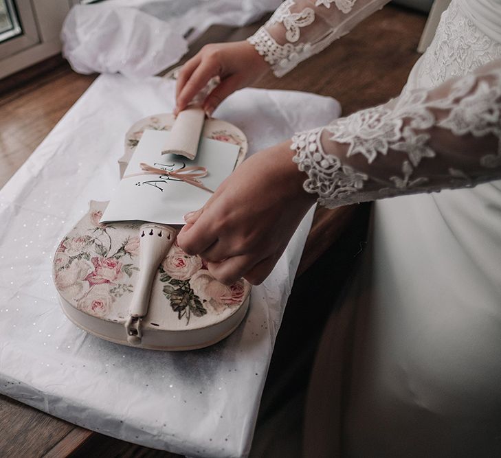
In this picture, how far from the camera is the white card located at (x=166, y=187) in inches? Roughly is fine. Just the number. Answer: 32
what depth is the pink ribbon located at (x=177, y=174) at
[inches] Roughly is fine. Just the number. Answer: 33
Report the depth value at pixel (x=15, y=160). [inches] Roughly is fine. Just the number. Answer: 37
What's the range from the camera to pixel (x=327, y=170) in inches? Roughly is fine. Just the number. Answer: 26
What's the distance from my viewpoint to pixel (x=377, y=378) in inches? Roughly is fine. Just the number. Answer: 35
